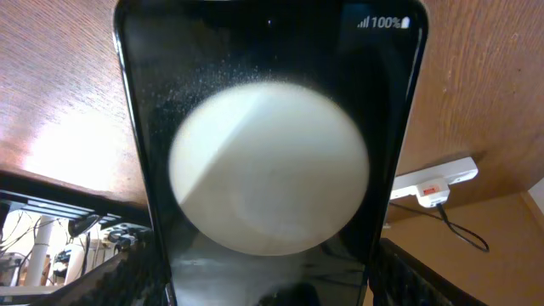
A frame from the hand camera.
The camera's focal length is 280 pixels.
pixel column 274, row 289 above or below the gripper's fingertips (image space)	Below
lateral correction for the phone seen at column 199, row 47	Left
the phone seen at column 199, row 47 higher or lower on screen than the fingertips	Higher
